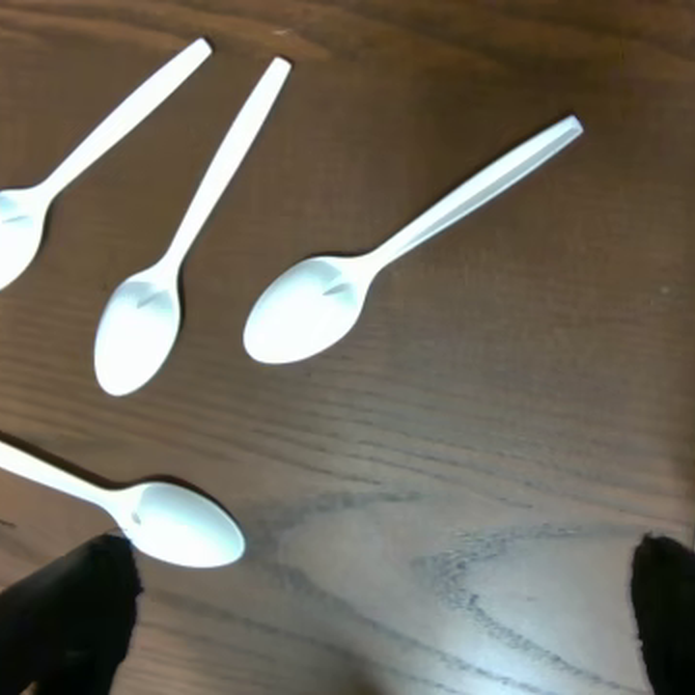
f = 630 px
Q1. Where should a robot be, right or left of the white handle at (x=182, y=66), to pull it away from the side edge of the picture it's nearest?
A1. Right

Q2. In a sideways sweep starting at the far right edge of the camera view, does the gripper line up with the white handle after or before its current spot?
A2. After

